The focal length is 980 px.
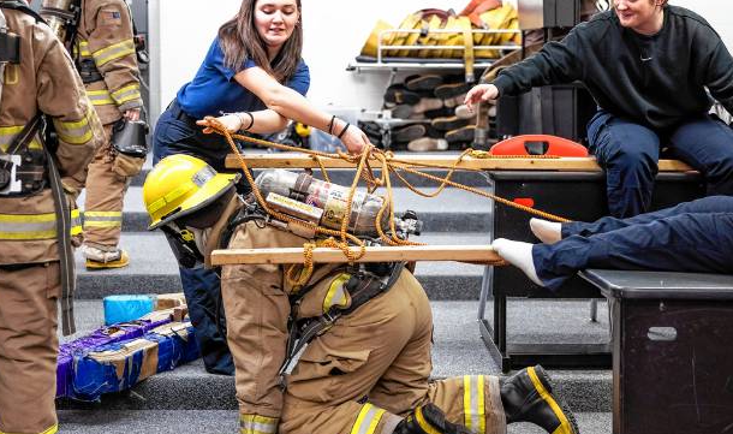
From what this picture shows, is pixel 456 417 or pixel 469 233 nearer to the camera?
pixel 456 417

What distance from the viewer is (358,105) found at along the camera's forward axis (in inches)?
394

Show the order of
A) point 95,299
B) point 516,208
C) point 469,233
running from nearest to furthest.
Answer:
point 516,208
point 95,299
point 469,233

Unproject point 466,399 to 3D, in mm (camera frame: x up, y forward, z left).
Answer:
(-593, 3200, -326)

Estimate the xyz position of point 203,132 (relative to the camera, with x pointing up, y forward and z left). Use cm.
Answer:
(28, 330, 55)

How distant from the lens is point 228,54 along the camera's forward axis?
3295 mm

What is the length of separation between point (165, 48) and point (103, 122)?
5.07 metres

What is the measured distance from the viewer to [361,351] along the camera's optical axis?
2887 millimetres

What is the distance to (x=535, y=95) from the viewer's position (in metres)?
6.04

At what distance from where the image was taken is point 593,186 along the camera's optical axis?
3744mm

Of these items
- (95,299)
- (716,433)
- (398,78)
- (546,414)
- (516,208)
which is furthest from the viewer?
(398,78)

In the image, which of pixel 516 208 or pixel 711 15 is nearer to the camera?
pixel 516 208

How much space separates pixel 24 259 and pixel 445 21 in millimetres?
6750

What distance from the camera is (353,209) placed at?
9.60ft

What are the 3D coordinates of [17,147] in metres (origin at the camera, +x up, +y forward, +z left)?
(0.18, 2.54, 0.90)

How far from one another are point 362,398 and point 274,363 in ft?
1.07

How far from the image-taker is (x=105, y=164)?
5.26 meters

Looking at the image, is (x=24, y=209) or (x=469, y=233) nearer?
(x=24, y=209)

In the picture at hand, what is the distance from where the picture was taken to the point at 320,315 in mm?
2917

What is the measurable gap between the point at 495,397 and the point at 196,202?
116cm

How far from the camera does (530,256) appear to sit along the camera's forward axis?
281 centimetres

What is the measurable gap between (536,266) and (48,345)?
1.35 m

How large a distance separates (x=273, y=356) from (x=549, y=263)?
83 centimetres
